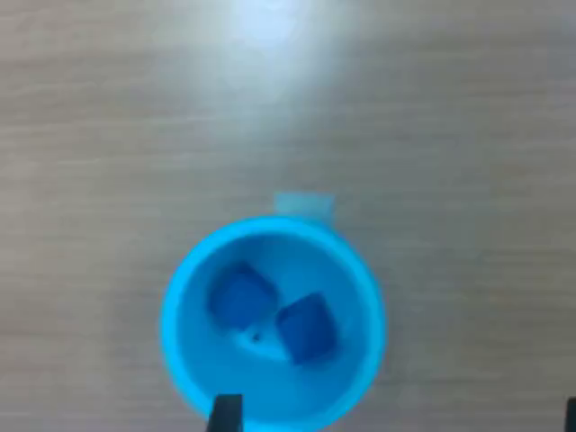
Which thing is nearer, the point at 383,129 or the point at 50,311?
the point at 383,129

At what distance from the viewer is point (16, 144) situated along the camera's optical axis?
1.064 ft

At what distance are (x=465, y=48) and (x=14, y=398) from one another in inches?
13.21

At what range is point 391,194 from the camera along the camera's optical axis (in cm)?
30.3

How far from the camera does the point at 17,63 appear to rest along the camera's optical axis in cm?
31.8

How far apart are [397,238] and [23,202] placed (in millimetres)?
219

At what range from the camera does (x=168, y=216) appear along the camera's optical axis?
32.0 centimetres

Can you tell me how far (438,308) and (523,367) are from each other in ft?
0.184

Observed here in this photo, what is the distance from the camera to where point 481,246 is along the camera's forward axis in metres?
0.301

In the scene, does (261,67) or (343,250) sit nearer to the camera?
(343,250)

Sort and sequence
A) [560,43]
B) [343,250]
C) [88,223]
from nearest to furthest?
[343,250], [560,43], [88,223]

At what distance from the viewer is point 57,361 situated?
0.340 meters

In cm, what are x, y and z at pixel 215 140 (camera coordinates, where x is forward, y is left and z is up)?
(31.0, 4.0, 4.3)

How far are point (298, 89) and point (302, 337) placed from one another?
0.437 feet

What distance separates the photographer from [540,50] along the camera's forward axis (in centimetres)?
28.4

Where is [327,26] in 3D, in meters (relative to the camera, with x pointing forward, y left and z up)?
(0.295, -0.021, 0.102)

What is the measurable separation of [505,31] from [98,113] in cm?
22.4

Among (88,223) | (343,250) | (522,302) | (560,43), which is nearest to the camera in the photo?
(343,250)

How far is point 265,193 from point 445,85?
11.2cm

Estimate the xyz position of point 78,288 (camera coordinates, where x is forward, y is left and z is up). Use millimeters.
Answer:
(332, 125, -42)

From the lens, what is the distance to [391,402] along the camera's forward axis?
0.319 meters

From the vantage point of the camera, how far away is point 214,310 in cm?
29.9
